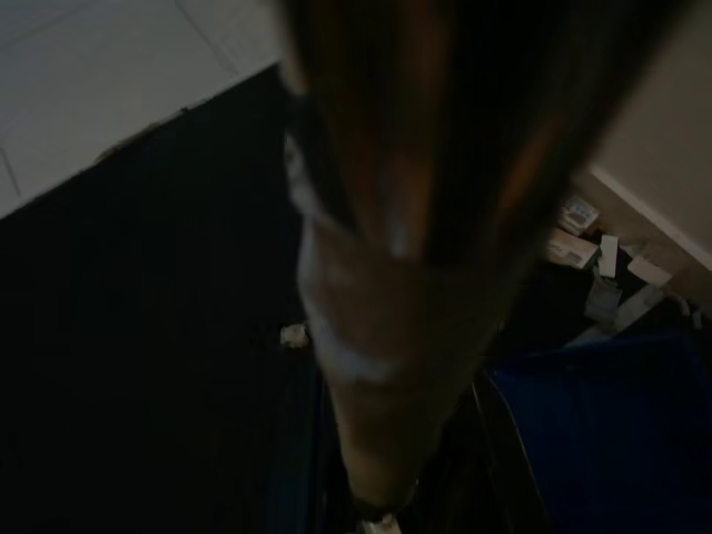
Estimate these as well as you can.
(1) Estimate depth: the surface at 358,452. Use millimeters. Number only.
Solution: 62
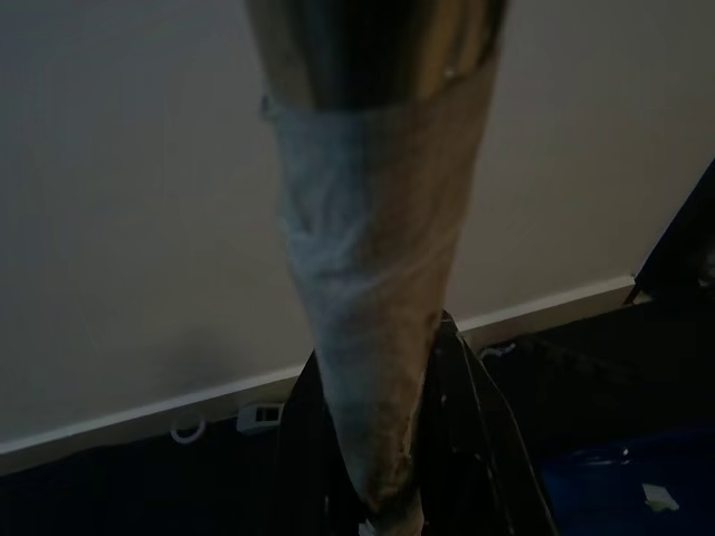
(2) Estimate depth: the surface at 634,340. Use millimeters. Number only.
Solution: 824
